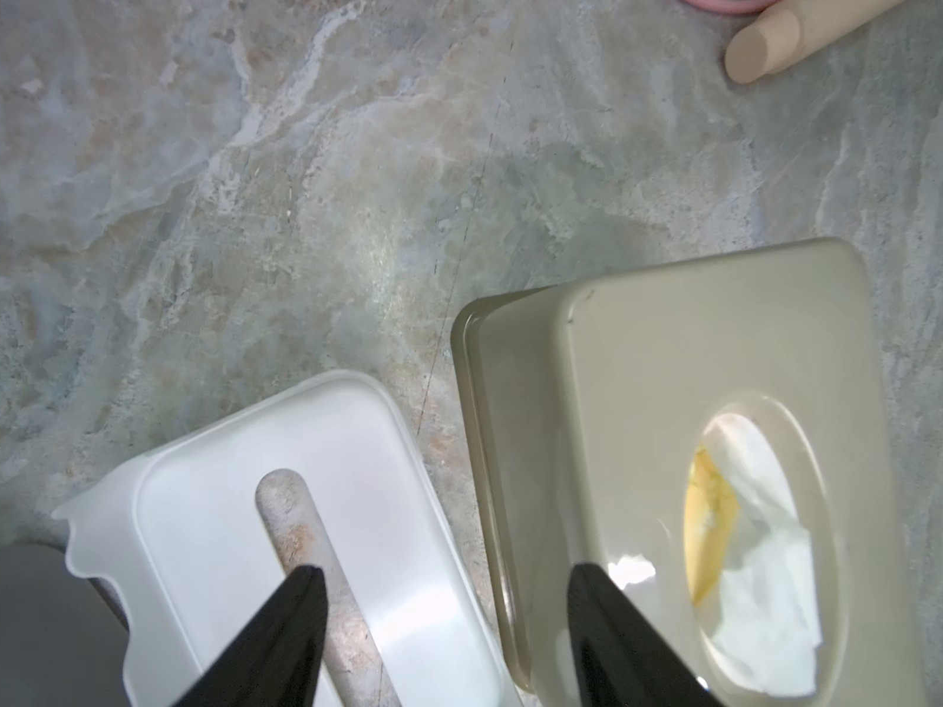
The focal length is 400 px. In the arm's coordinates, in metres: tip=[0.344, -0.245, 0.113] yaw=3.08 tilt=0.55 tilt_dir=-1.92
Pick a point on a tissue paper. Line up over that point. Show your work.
Tissue paper: at (766, 637)
Where the gripper would land: (412, 484)
Error right in the picture ≈ 0.106 m
Error up in the picture ≈ -0.031 m
Picture right, in the arm's axes = (cos(yaw), sin(yaw)) = (cos(3.08), sin(3.08)) = (-0.998, 0.062)
Picture up, in the arm's axes = (-sin(yaw), cos(yaw)) = (-0.062, -0.998)
Move = error right × picture right + error up × picture up = 0.106 × (-0.998, 0.062) + (-0.031) × (-0.062, -0.998) = (-0.104, 0.038) m
New position = tip + move = (0.344, -0.245) + (-0.104, 0.038) = (0.240, -0.207) m
Length of the move = √((-0.104)² + 0.038²) = 0.111 m
Already lined up (within 0.02 m)? 0.111 ≥ 0.02, so no
